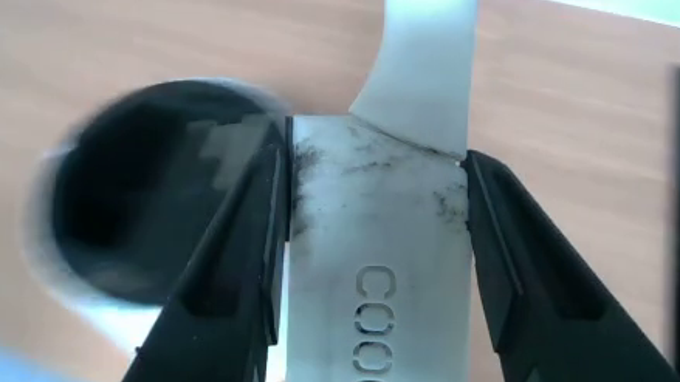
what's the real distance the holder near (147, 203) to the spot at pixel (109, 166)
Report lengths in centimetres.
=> 3.1
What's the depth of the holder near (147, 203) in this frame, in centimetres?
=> 27.8
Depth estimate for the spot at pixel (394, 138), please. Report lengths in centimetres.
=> 13.0
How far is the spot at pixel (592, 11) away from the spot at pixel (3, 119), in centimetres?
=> 68.2
